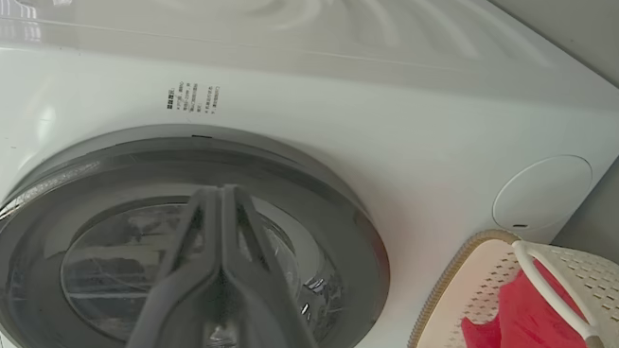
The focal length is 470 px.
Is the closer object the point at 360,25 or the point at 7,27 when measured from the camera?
the point at 7,27

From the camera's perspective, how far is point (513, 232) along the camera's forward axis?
55.3 cm

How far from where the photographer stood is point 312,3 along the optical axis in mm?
594

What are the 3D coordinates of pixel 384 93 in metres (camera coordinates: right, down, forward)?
(0.065, -0.073, 0.443)

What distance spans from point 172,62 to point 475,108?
27.9 centimetres

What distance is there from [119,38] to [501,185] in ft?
1.32

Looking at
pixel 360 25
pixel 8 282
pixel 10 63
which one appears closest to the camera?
pixel 10 63

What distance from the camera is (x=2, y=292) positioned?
0.45 meters

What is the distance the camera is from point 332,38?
510 millimetres

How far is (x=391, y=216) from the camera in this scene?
1.697ft

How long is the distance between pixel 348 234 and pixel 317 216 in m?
0.04

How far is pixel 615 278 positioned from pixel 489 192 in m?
0.13

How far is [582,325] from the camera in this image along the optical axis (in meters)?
0.42

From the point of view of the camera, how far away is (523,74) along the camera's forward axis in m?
0.54

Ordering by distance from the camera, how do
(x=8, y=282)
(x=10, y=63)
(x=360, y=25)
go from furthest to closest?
(x=360, y=25)
(x=8, y=282)
(x=10, y=63)

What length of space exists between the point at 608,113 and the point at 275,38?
32.2 centimetres

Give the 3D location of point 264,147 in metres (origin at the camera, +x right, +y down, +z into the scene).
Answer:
(-0.043, -0.025, 0.441)

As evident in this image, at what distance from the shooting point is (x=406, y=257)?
55.4cm

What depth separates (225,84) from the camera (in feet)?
1.34

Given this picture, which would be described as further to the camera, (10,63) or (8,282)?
(8,282)

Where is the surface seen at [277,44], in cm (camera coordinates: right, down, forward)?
(-3.2, -12.9, 46.6)

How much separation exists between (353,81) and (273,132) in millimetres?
85

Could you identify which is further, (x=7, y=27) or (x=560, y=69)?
(x=560, y=69)
